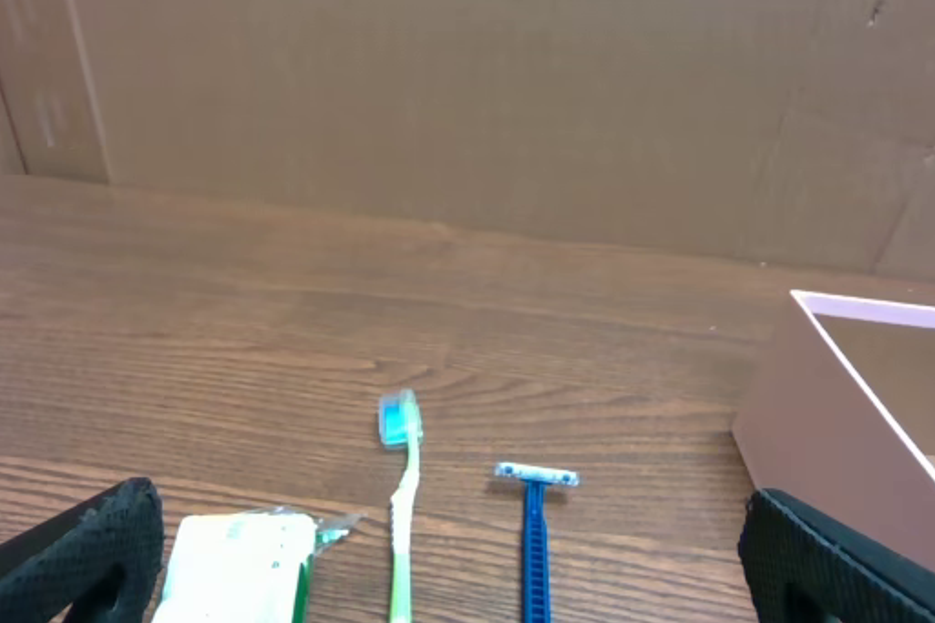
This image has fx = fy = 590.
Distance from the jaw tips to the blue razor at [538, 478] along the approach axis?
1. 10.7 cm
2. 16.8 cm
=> 2
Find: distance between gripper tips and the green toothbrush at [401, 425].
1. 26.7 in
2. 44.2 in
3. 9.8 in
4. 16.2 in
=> 3
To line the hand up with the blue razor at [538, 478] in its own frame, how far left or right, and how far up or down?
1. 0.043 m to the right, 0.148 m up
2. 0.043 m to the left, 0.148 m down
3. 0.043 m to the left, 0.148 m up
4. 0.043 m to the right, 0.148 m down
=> 4
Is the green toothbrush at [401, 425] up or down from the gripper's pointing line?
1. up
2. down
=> 2
